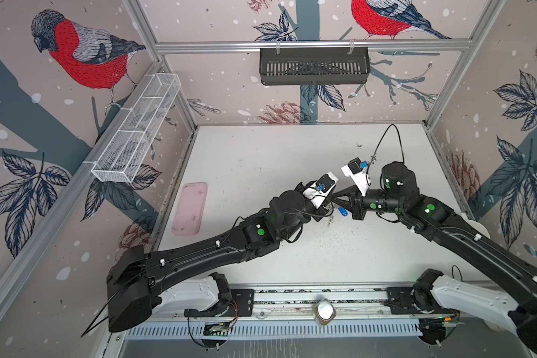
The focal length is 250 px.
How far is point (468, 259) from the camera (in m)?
0.486
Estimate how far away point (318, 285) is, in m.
0.797
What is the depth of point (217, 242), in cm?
49.4
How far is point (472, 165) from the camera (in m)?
0.965
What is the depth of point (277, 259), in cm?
83.1
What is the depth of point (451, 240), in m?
0.494
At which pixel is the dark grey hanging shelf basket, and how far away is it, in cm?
(278, 66), 97.3 cm
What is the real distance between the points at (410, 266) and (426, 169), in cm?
43.9
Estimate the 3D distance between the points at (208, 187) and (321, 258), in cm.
52.9
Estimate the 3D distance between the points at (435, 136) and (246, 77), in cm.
96.8
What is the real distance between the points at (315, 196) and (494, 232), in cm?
71.5
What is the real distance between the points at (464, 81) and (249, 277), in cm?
111.4
